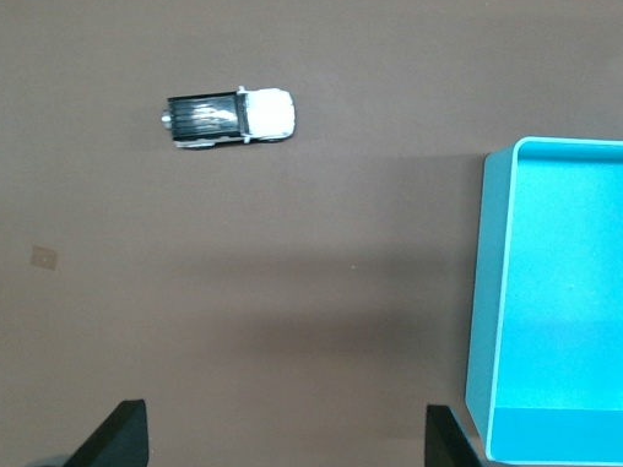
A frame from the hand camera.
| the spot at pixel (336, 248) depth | 536 mm |
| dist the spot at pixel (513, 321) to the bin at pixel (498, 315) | 118 mm |
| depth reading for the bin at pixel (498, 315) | 444 mm |
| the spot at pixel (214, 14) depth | 507 mm |
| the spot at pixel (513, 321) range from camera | 544 mm |
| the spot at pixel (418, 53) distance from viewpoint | 508 mm |
